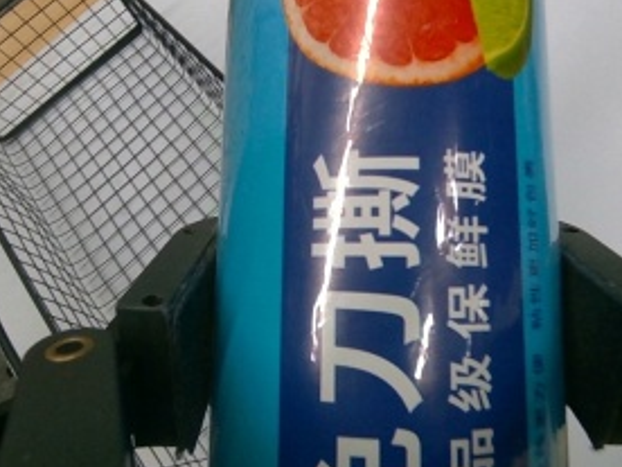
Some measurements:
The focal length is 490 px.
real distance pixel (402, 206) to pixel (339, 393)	3cm
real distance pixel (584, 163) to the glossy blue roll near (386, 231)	26cm
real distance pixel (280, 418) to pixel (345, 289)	2cm
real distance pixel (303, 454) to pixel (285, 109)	5cm
